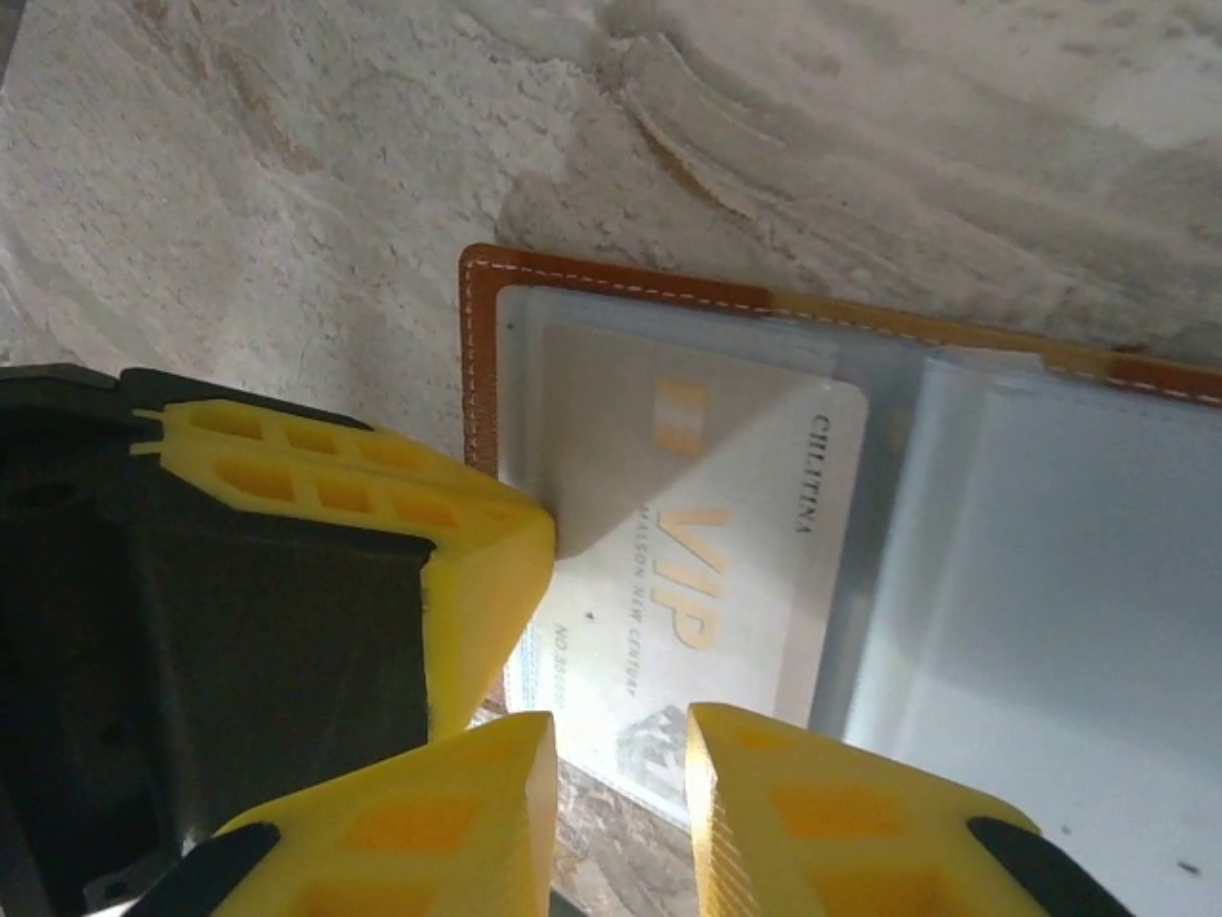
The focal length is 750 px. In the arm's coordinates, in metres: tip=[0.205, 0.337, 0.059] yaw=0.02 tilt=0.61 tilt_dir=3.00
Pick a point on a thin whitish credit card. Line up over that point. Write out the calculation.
Thin whitish credit card: at (694, 472)
Going straight down, the gripper lands at: (739, 620)
Offset right in the image ≈ -0.009 m
Offset up in the image ≈ 0.024 m
Image right, in the arm's axes = (cos(yaw), sin(yaw)) = (cos(0.02), sin(0.02)) = (1.000, 0.020)
Image up, in the arm's axes = (-sin(yaw), cos(yaw)) = (-0.020, 1.000)
Move = offset right × image right + offset up × image up = -0.009 × (1.000, 0.020) + 0.024 × (-0.020, 1.000) = (-0.009, 0.024) m
Goal = tip + move = (0.205, 0.337) + (-0.009, 0.024) = (0.196, 0.361) m
Distance to move = √((-0.009)² + 0.024²) = 0.026 m
Lined up to begin with (within 0.02 m)? 0.026 ≥ 0.02, so no
